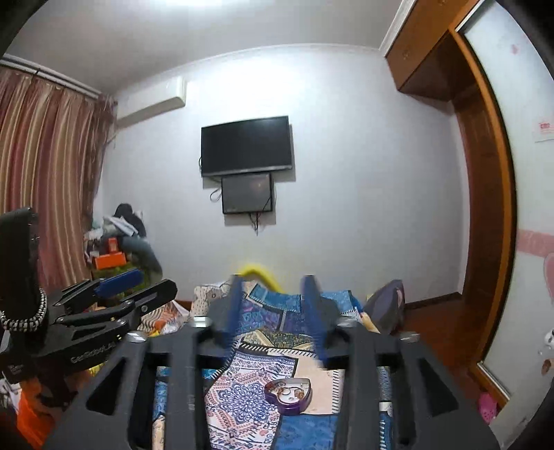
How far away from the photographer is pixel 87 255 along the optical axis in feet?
4.610

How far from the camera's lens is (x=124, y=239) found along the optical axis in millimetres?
1527

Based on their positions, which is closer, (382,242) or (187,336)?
(187,336)

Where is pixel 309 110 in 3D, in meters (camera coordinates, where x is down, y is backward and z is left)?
(-0.973, -1.547, -0.325)

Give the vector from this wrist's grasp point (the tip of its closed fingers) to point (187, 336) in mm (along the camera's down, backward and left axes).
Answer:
(2, 64, 30)

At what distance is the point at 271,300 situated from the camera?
102.3cm

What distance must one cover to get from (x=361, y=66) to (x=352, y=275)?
1922 millimetres

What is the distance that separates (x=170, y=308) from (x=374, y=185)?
1.698 metres

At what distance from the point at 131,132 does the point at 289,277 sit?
7.093 ft

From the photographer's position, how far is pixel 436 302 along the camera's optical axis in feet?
5.066

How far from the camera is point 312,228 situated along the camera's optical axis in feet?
5.348

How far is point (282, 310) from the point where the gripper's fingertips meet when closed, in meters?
0.875

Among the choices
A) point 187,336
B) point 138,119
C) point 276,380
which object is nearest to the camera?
point 187,336

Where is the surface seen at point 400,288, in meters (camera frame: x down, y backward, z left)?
(0.451, -1.347, -0.985)

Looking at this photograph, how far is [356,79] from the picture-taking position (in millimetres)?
1463

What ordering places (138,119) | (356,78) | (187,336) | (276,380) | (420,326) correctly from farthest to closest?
(138,119)
(356,78)
(420,326)
(276,380)
(187,336)

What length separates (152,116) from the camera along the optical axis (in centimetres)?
171.9

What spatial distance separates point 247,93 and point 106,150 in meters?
1.711

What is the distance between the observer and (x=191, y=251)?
5.795ft

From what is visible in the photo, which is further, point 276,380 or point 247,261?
point 247,261

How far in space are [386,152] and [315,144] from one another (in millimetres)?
613

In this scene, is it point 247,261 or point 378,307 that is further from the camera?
point 247,261

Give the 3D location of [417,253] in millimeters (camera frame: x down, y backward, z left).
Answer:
(218, -1539, -1294)

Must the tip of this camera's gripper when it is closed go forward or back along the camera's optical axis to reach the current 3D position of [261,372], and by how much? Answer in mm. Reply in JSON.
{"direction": "forward", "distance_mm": 306}

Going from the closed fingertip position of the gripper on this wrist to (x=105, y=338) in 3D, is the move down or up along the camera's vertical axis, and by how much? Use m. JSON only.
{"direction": "down", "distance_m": 0.025}

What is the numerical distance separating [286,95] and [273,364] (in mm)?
1836

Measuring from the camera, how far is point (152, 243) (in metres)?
1.810
